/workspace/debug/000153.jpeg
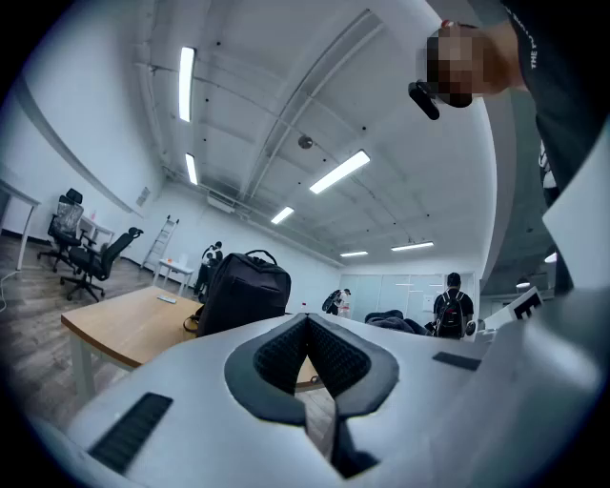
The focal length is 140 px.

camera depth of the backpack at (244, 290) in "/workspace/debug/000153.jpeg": 0.46 m.
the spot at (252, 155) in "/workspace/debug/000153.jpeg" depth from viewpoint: 2.76 m.
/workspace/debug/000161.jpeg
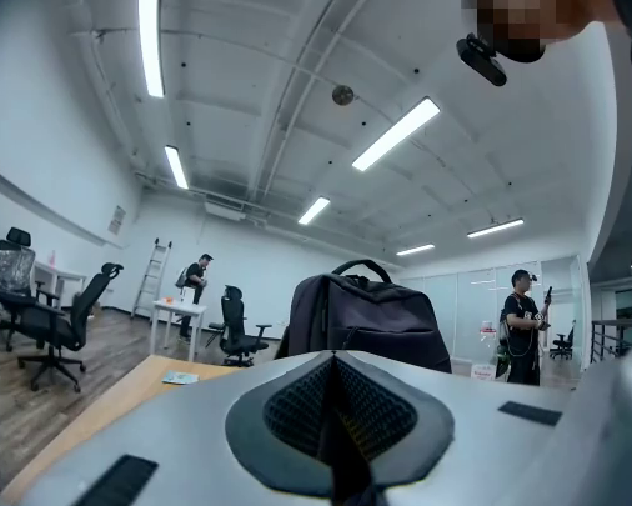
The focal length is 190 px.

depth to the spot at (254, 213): 4.45 m.
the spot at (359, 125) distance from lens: 2.53 m.
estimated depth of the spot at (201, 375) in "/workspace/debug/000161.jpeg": 0.57 m.
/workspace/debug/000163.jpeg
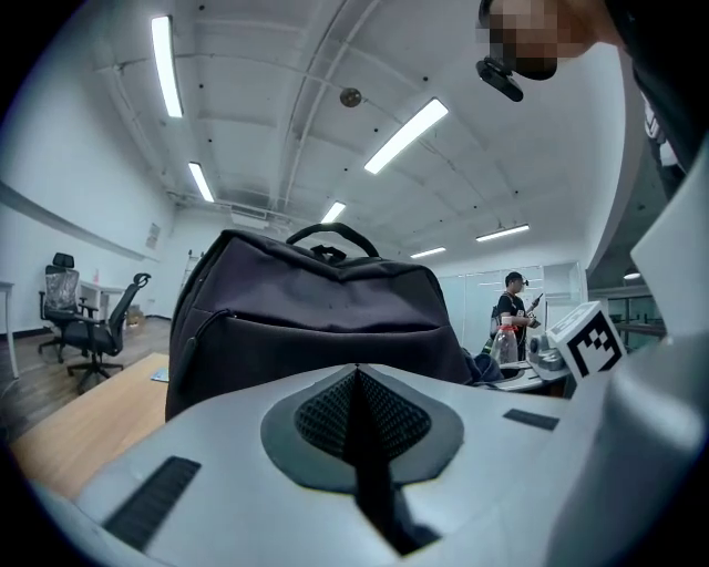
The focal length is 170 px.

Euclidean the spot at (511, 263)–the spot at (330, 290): 5.57 m.
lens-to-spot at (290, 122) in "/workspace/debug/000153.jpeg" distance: 2.08 m.
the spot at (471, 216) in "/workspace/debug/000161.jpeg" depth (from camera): 3.96 m.
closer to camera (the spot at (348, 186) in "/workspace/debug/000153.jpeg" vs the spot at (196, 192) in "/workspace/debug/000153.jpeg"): The spot at (348, 186) in "/workspace/debug/000153.jpeg".
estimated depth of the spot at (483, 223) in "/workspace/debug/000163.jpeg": 3.92 m.
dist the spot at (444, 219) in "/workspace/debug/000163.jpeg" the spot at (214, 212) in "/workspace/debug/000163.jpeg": 6.37 m.
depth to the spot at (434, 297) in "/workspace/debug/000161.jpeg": 4.94 m.
